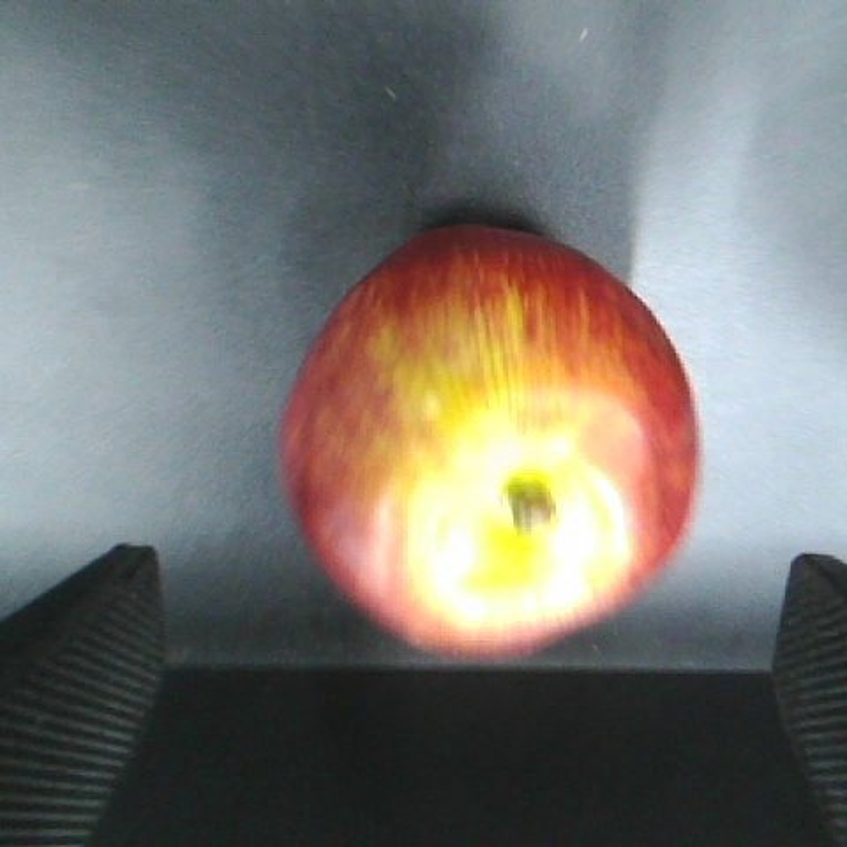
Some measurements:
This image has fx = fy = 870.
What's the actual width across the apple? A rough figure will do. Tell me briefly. It's about 7 centimeters across.
